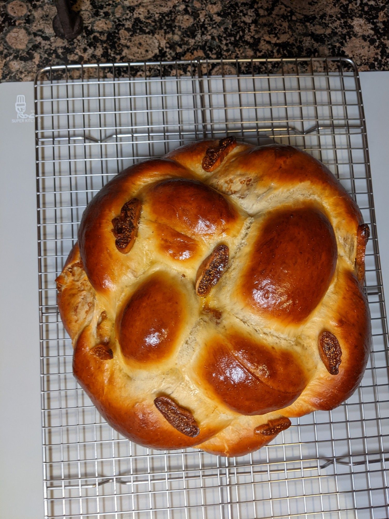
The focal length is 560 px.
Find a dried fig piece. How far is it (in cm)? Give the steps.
Position in the image: (361, 249)
Opposite edges: (359, 280), (363, 223)
Span in pixels = sqrt((363 - 359)^2 + (280 - 223)^2) = 57 px
Real span: about 4.5 cm
Depth = focal length * real span / span in pixels = 560 * 4.5 / 57 = 44.2 cm
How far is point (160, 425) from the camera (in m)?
0.41
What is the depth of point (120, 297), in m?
0.41
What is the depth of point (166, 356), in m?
0.39
